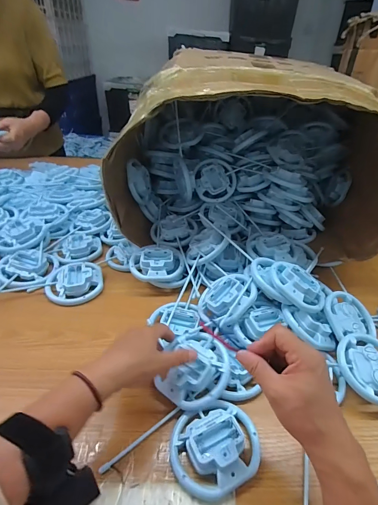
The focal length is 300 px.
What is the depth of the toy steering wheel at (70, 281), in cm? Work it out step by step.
Edge pixels: (44, 284), (103, 284)
True size ≈ 11.3 cm
Size in the image = 103 − 44 = 59 px
Depth = focal length × true size ÷ size in the image = 300 × 11.3 ÷ 59 = 57.5 cm
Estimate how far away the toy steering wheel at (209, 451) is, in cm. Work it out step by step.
Edge pixels: (216, 400), (215, 502)
True size ≈ 12.0 cm
Size in the image = √((216 − 215)² + (502 − 400)²) = 102 px
Depth = focal length × true size ÷ size in the image = 300 × 12.0 ÷ 102 = 35.3 cm
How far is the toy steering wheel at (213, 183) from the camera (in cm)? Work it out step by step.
Edge pixels: (215, 159), (215, 202)
True size ≈ 10.3 cm
Size in the image = 202 − 159 = 43 px
Depth = focal length × true size ÷ size in the image = 300 × 10.3 ÷ 43 = 71.9 cm
